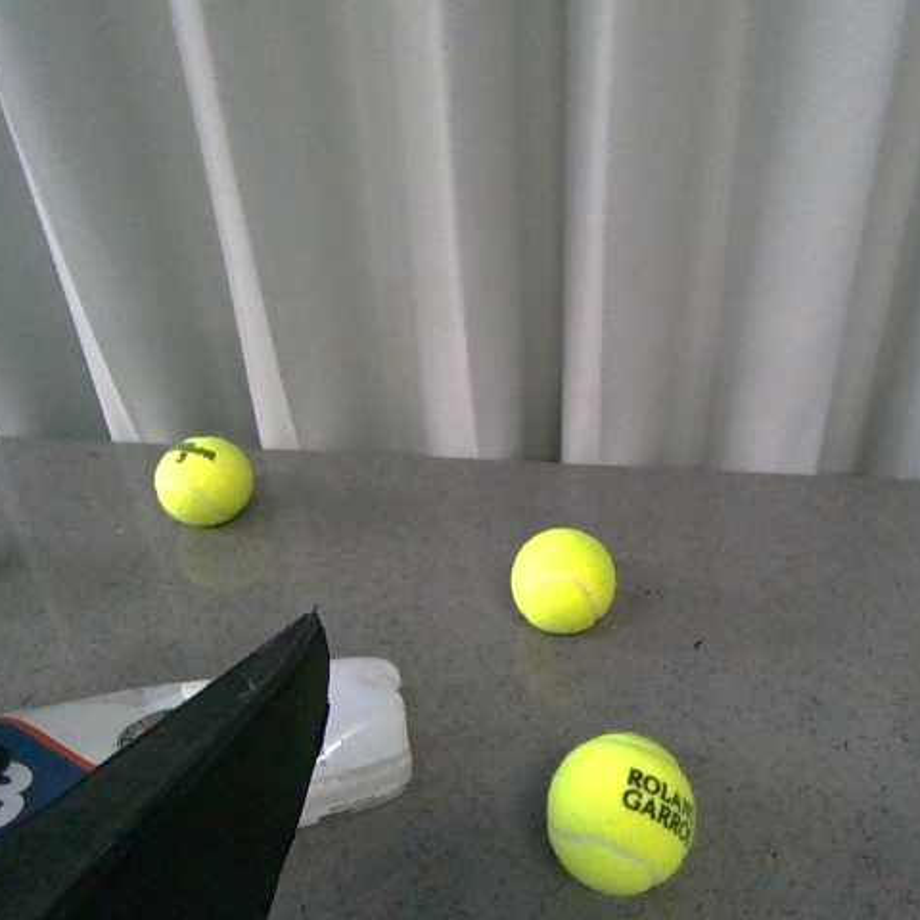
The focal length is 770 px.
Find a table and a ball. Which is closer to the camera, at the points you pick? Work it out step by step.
Table: at (821, 575), depth ≈ 56.1 cm
Ball: at (620, 813), depth ≈ 32.4 cm
Compare the depths: 32.4 < 56.1
Answer: ball
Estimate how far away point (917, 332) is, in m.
0.66
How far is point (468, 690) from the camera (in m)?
0.46
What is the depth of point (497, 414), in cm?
68.7
